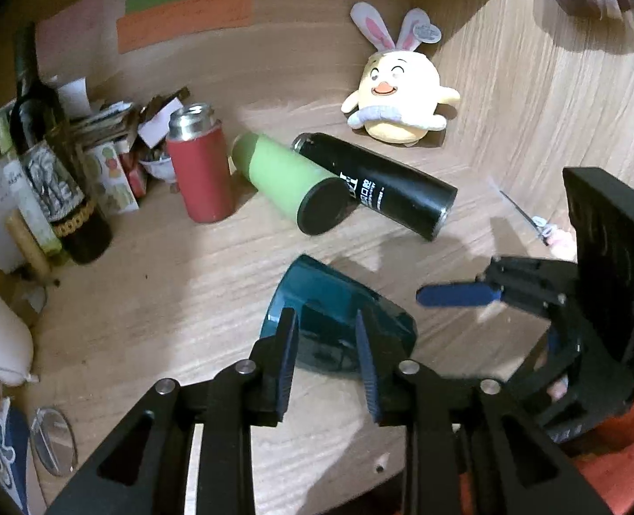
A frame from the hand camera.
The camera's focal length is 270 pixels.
- What's the additional depth of point (505, 378) compared with point (317, 327), in inches? A rough figure will do.
- 1in
- Point (506, 62) and the teal faceted cup at (335, 315): which one is nearer to the camera?
- the teal faceted cup at (335, 315)
- checking depth order, point (393, 308) or point (401, 215) nearer the camera?
- point (393, 308)
